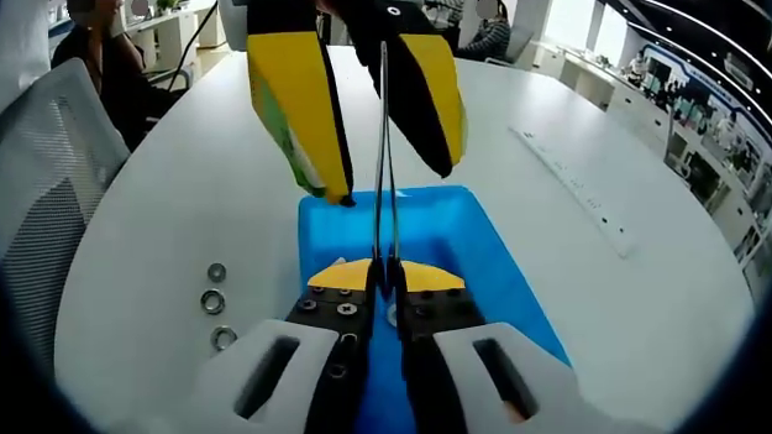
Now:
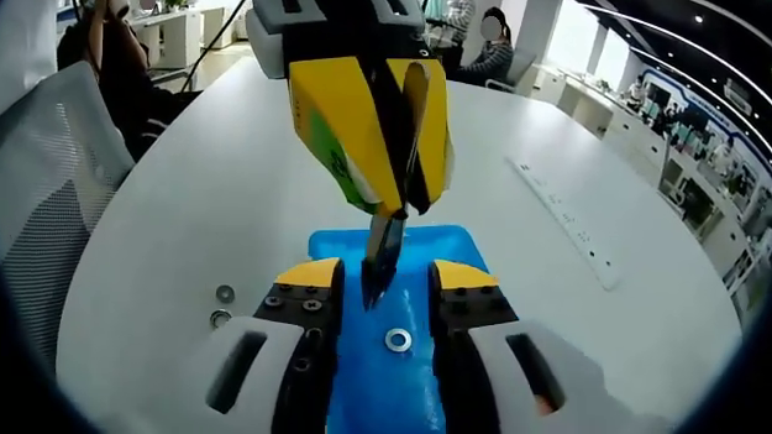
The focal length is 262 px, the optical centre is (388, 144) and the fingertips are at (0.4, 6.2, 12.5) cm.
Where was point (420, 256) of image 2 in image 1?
[422, 221]
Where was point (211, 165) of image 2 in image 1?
[204, 152]
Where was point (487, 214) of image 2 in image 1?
[493, 180]
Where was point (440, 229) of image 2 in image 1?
[444, 190]
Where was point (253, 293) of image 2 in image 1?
[248, 274]
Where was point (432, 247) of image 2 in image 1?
[435, 212]
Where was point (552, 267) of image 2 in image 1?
[565, 233]
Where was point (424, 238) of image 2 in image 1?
[427, 199]
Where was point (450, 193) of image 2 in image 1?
[466, 158]
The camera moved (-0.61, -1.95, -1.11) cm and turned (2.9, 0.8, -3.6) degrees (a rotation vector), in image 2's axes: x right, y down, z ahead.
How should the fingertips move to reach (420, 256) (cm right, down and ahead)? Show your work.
In image 1: (422, 221)
Lens distortion: too large to triangulate
Estimated depth ≈ 20.0 cm
Right of the camera ≈ 2.6 cm
Down from the camera ≈ 9.2 cm
From the fingertips = (right, down, depth) - fingertips = (2.6, 9.2, 20.0) - (0.4, 6.2, 12.5) = (2.2, 3.0, 7.5) cm
Between the fingers? no
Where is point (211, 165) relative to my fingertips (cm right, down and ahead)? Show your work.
In image 1: (204, 152)
Lens distortion: too large to triangulate
Estimated depth ≈ 26.4 cm
Right of the camera ≈ -21.4 cm
Down from the camera ≈ 2.5 cm
From the fingertips = (right, down, depth) - fingertips = (-21.4, 2.5, 26.4) - (0.4, 6.2, 12.5) = (-21.8, -3.7, 13.9) cm
Between the fingers? no
